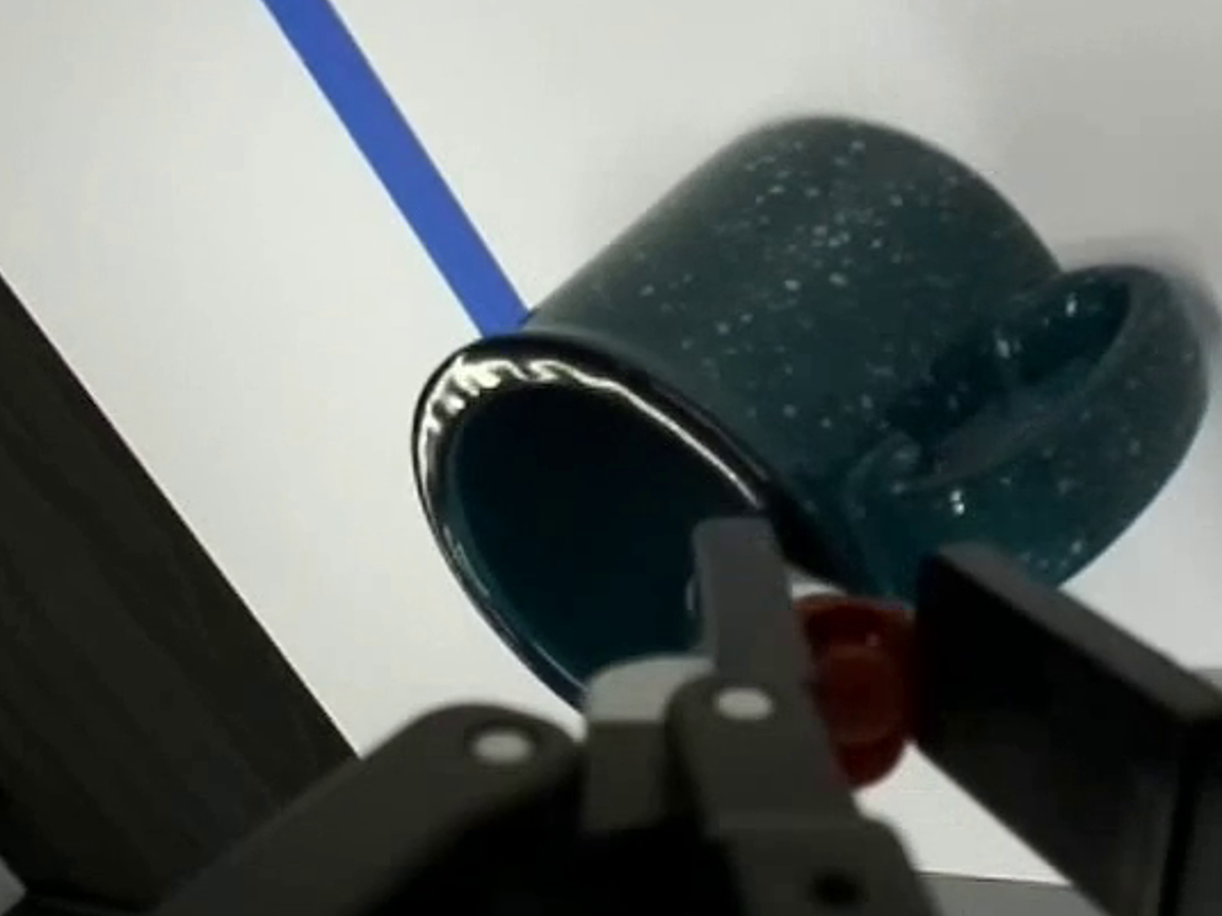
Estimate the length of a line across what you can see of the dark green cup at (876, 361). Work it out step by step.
Physical span: about 13.9 cm
Edge pixels: (416, 472), (1176, 290)
Span in pixels = sqrt((1176 - 416)^2 + (472 - 290)^2) = 781 px
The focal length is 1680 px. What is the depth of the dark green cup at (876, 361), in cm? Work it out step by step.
Distance = focal length * physical span / span in pixels = 1680 * 13.9 / 781 = 29.9 cm
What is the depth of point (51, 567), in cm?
315.3
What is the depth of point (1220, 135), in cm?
28.1
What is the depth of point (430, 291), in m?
0.454
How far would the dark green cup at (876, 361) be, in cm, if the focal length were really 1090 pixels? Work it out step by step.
Distance = focal length * physical span / span in pixels = 1090 * 13.9 / 781 = 19.4 cm
